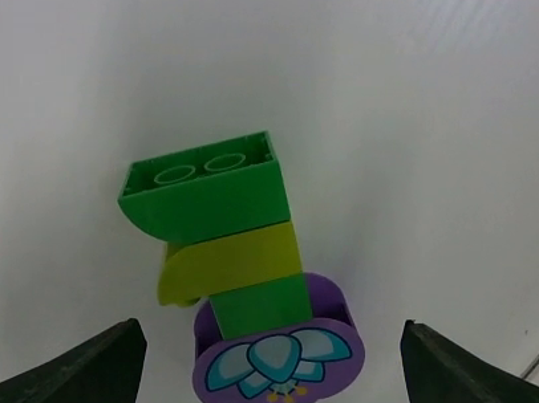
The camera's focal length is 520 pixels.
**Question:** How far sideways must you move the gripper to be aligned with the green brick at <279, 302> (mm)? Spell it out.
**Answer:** Two millimetres right

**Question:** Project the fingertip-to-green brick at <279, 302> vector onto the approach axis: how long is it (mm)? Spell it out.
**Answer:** Twenty millimetres

